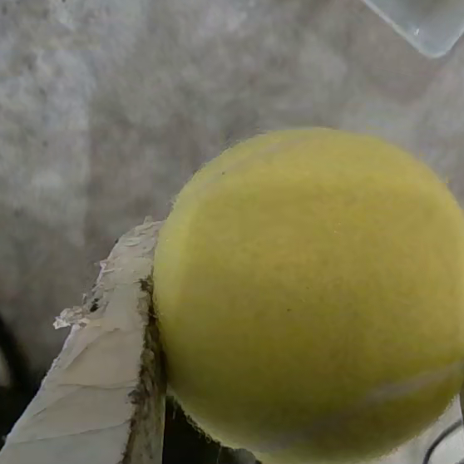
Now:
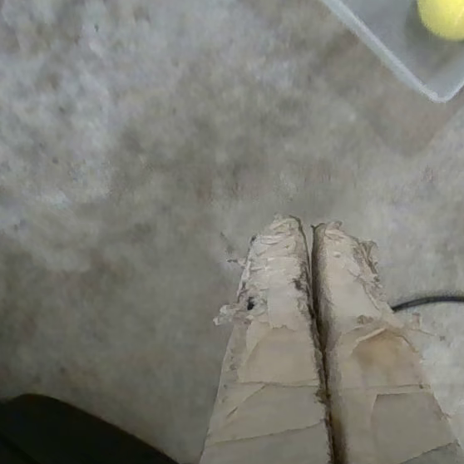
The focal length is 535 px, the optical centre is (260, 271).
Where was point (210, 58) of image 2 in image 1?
[189, 19]
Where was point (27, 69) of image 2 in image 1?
out of view
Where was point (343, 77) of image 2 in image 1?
[331, 25]
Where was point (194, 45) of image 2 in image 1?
[170, 6]
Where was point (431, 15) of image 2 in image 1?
out of view
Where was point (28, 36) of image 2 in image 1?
out of view
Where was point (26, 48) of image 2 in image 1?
out of view
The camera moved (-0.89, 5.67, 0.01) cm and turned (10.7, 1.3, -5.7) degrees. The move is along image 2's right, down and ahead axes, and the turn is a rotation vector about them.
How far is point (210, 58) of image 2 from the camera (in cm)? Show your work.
Same point in image 1: (189, 19)
Lens distortion: small
With the camera's turn undone = (189, 19) rotated by (-10.7, -1.3, 5.7) degrees = (201, 126)
Shift in y = 126 - 58 = 68 px
Pixels from centre = 126 - 271 = -145 px
Depth = (focal length * move down - pixels from centre * move ahead) / shift = (535 * 5.67 - (-145) * 0.01) / 68 = (3033.45 - (-1.45)) / 68 = 3034.9 / 68 = 44.6 cm
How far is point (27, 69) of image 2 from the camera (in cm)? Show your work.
Same point in image 1: out of view, so can't triangulate
Estimated depth: about 45.9 cm
